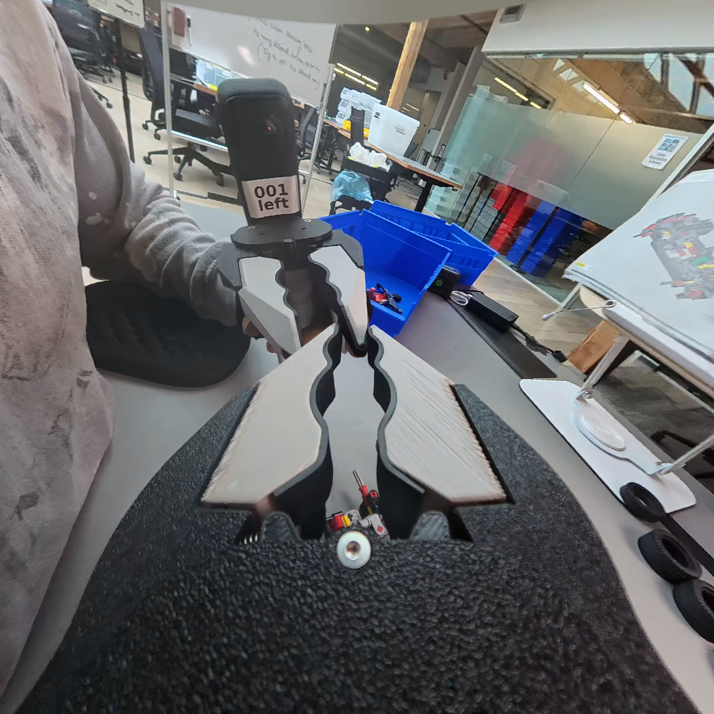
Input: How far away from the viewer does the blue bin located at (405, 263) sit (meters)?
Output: about 0.67 m
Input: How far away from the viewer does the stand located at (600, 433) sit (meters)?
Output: about 0.44 m
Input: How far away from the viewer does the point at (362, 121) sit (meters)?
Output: about 2.97 m
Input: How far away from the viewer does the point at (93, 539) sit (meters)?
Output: about 0.18 m
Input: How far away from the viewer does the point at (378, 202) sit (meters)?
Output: about 0.78 m
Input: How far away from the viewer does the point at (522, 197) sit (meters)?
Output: about 4.46 m
